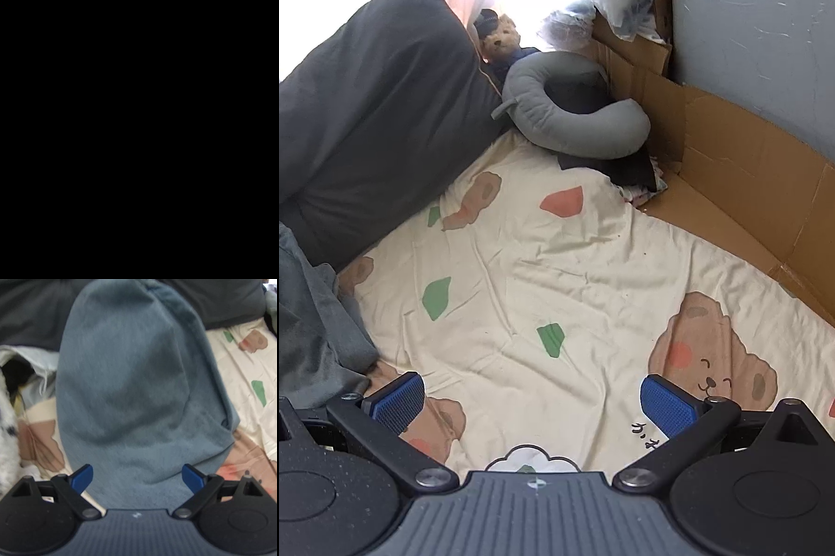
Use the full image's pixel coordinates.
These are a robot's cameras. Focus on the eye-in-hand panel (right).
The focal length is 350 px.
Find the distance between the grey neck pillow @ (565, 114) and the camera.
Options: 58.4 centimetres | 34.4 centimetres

58.4 centimetres

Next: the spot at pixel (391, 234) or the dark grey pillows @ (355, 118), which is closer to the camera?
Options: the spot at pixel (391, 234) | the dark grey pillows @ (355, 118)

the dark grey pillows @ (355, 118)

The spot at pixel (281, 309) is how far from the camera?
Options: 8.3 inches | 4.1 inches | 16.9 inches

16.9 inches

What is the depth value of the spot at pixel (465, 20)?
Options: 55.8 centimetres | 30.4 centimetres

55.8 centimetres

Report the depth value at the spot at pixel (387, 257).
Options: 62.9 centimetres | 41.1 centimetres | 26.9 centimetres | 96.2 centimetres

62.9 centimetres

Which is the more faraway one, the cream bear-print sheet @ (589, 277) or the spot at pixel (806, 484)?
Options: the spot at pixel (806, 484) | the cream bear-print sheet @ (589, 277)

the cream bear-print sheet @ (589, 277)

